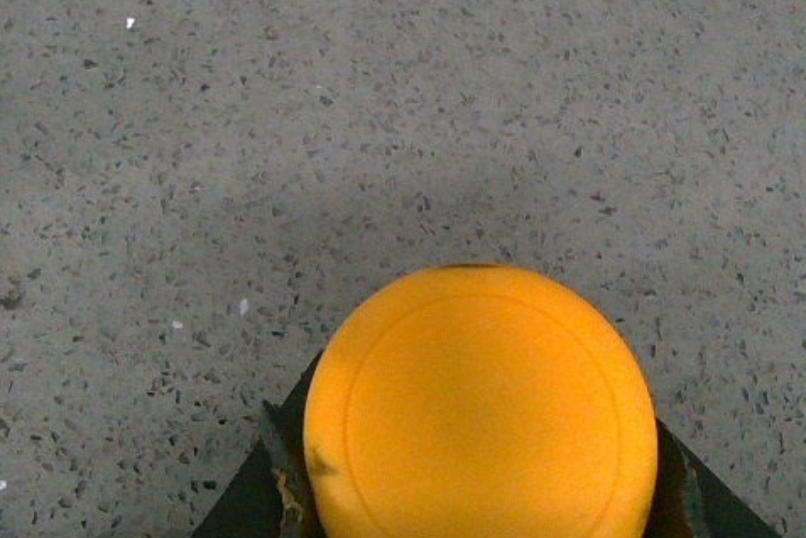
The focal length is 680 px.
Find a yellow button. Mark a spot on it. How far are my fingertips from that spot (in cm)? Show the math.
Where the fingertips would meet: at (440, 362), depth ≈ 10.2 cm
Yellow button: at (480, 425), depth ≈ 7.1 cm
Forward = object depth - fingertip depth = 7.1 - 10.2 = -3.1 cm
Right of the fingertips ≈ 0.2 cm
Down from the fingertips ≈ 0.0 cm
Distance = √(forward² + right² + down²) = √((-3.1)² + 0.2² + 0.0²) = 3.1 cm
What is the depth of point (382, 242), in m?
0.166
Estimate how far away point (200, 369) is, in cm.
14.9
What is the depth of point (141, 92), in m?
0.175
